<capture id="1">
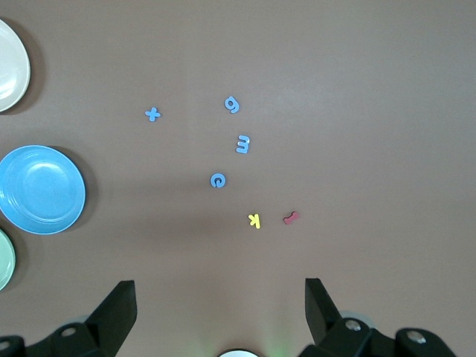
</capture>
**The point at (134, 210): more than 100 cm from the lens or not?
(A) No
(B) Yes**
(A)

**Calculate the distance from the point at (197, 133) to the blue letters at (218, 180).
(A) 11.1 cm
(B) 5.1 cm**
(A)

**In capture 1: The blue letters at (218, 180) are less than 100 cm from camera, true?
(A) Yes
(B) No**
(A)

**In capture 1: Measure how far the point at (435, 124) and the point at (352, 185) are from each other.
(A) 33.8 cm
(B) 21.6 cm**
(B)

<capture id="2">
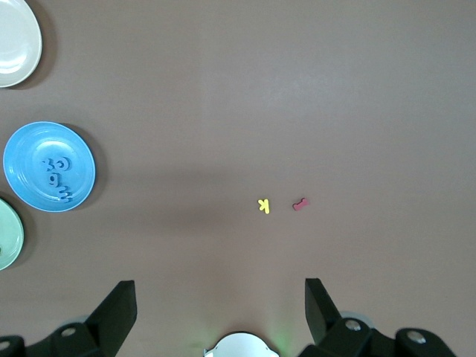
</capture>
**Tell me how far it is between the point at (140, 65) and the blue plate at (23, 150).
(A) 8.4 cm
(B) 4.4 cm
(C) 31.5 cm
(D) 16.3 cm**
(C)

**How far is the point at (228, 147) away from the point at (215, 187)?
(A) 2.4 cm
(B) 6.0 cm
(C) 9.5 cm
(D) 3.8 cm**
(C)

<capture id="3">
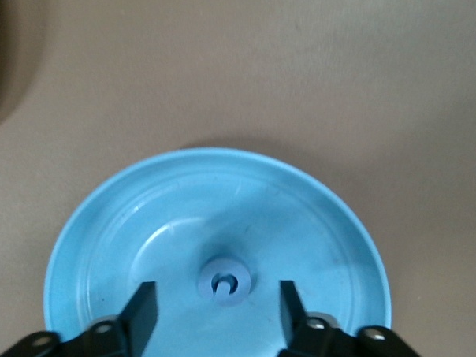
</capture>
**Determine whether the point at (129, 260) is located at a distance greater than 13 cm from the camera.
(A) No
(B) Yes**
(B)

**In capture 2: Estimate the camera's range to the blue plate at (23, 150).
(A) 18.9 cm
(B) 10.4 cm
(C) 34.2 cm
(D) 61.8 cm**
(D)

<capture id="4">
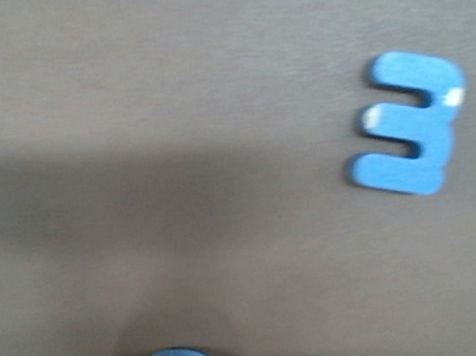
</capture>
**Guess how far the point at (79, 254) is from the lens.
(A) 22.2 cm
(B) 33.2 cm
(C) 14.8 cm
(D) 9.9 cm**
(C)

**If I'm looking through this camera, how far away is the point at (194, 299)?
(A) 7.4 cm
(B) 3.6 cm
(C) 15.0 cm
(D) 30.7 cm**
(C)

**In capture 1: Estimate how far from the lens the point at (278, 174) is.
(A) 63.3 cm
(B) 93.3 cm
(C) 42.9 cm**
(A)

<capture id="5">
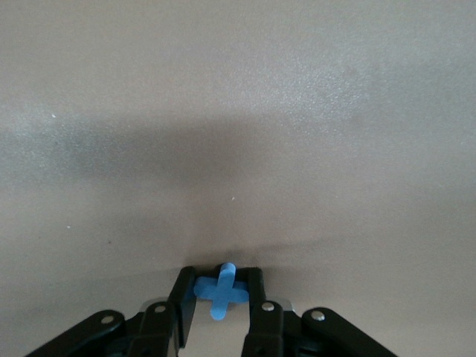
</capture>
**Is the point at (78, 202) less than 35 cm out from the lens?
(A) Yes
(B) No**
(A)

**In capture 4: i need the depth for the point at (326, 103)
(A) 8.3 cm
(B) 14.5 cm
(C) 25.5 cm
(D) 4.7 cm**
(B)

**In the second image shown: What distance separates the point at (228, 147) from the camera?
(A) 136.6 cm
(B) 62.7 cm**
(B)

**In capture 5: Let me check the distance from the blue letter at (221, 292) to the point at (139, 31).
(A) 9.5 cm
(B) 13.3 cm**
(B)

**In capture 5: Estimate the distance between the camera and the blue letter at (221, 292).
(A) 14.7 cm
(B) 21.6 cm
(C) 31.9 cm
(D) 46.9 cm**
(A)

